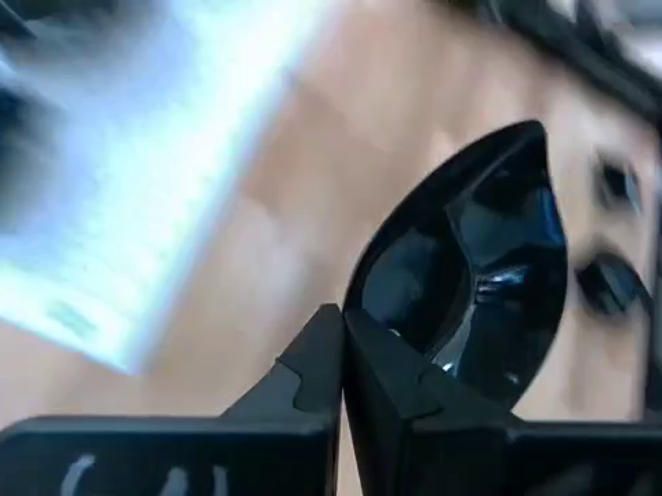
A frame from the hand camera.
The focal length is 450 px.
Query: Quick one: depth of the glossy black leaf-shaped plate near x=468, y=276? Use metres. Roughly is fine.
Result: 0.13 metres.
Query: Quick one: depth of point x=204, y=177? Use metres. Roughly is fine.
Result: 0.38 metres.
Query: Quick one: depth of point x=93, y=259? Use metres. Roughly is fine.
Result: 0.33 metres.
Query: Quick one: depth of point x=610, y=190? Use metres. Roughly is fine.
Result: 0.56 metres.
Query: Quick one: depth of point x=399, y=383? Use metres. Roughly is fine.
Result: 0.07 metres.
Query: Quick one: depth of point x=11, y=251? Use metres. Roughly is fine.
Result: 0.31 metres.
